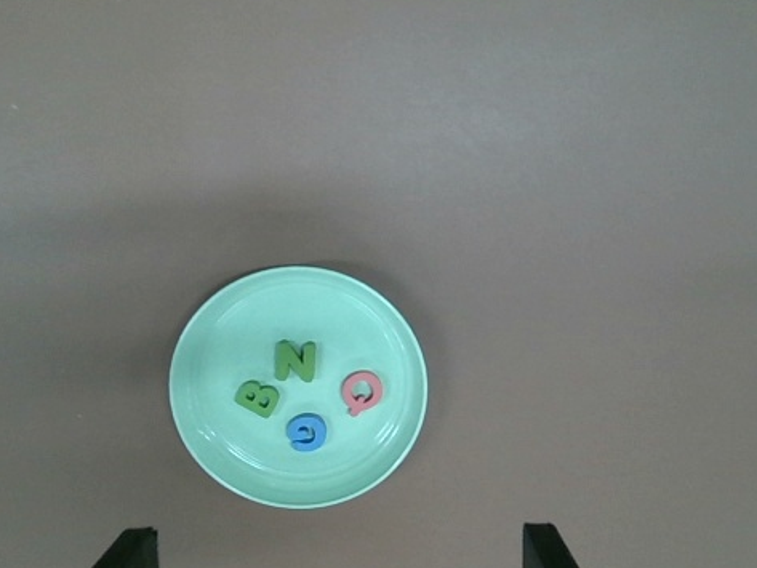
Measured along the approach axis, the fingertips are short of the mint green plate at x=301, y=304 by 327 millimeters.
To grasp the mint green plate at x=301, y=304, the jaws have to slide left.
